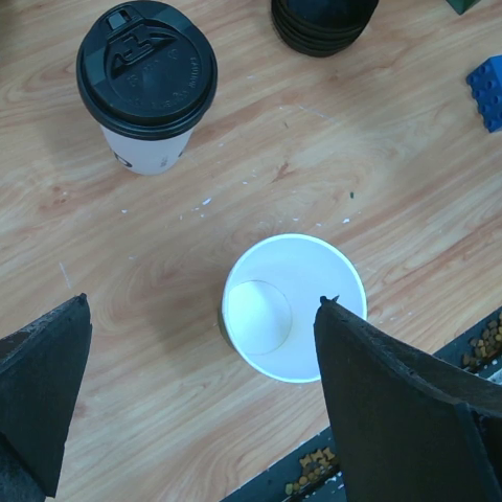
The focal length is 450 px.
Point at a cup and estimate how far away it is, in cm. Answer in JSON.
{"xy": [292, 271], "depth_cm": 32.7}
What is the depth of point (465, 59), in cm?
45.5
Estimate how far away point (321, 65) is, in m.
0.43
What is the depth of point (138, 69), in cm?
27.9
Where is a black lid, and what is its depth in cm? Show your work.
Pixel: (147, 62)
Endpoints: (76, 70), (217, 70)
Size in pixels = 217 - 76 = 141 px
Real size: about 8.7 cm
Distance from the camera = focal length * real size / size in pixels = 450 * 8.7 / 141 = 27.8 cm
